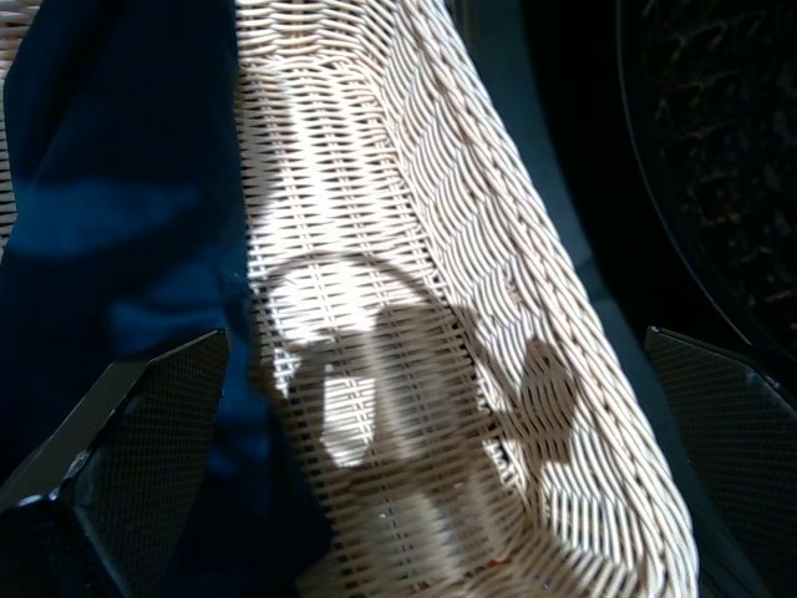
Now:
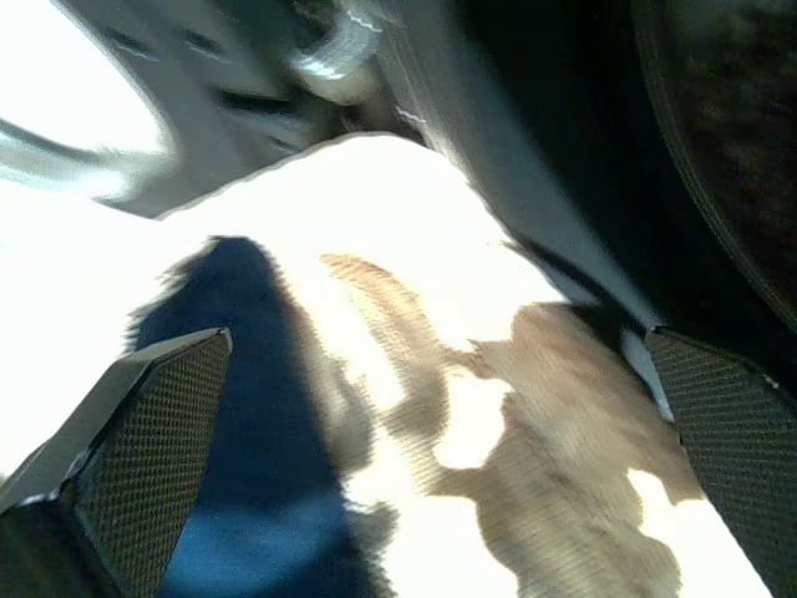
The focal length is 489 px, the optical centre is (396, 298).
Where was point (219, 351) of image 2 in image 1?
on the gripper
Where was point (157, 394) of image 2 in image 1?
on the gripper
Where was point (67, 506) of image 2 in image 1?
on the gripper
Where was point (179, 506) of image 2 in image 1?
on the gripper
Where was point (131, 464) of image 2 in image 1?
on the gripper
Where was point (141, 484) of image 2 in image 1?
on the gripper
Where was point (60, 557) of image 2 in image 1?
on the gripper
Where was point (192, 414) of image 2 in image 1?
on the gripper
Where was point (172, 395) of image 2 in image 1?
on the gripper
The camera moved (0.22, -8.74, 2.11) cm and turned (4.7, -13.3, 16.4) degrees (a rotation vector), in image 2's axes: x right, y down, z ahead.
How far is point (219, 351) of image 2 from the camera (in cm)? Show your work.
Same point in image 1: it moves with the camera, so can't triangulate
Estimated depth ~ 10.4 cm
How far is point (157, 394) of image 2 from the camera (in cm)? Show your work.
Same point in image 1: it moves with the camera, so can't triangulate
Estimated depth ~ 7.8 cm
